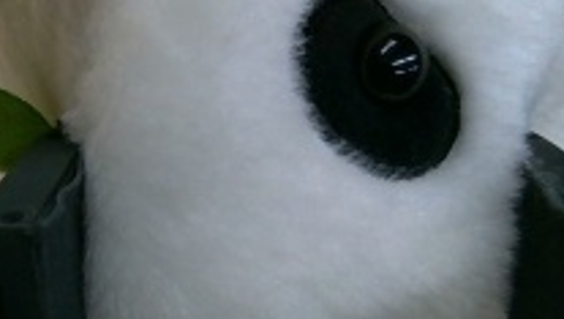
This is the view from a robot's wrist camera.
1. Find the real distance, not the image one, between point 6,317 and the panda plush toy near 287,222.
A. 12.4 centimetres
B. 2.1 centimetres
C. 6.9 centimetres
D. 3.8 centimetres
D.
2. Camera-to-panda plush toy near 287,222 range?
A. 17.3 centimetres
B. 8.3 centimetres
B.
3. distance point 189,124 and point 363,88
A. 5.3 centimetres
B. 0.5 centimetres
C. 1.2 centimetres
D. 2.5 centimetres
D.
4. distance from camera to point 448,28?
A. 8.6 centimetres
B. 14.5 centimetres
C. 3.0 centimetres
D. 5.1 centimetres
A.
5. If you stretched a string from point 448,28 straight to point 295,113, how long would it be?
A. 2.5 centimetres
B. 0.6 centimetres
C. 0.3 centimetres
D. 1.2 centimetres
A.
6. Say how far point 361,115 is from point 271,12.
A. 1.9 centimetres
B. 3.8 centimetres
A.
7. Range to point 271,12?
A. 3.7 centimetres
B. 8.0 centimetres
B.
